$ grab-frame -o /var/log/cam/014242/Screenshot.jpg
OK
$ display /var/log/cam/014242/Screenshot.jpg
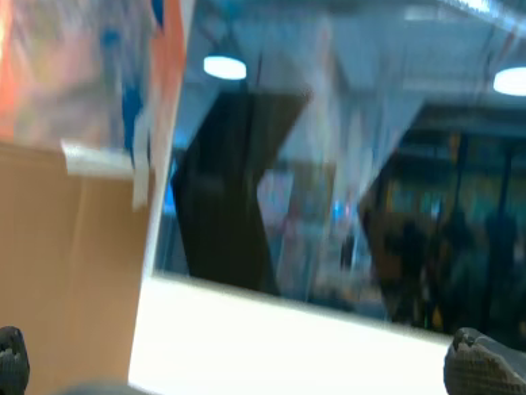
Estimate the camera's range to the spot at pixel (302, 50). 87.4 cm
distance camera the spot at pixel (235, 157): 91.1 cm
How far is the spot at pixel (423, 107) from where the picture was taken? 80.8 cm
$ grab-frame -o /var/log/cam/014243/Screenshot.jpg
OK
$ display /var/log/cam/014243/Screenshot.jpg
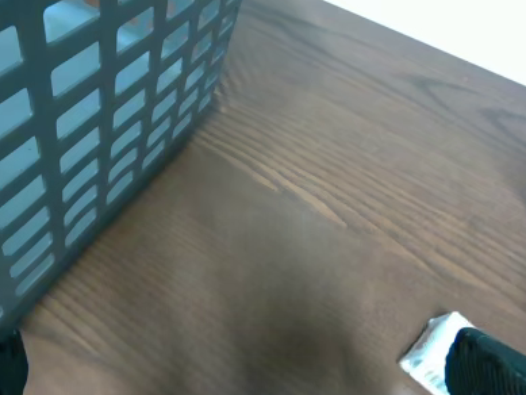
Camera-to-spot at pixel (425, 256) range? 35.1 cm
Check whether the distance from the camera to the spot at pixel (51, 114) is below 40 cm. Yes
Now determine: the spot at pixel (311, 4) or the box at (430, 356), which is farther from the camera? The spot at pixel (311, 4)
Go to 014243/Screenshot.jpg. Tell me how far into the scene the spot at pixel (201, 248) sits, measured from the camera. 31.1 cm
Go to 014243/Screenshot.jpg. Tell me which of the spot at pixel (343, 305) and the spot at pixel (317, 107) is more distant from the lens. The spot at pixel (317, 107)
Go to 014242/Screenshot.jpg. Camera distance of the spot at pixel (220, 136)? 92.3 cm
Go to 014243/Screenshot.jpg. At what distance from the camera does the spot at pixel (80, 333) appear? 25.5 cm
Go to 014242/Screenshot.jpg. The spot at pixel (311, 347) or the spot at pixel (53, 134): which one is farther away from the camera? The spot at pixel (311, 347)
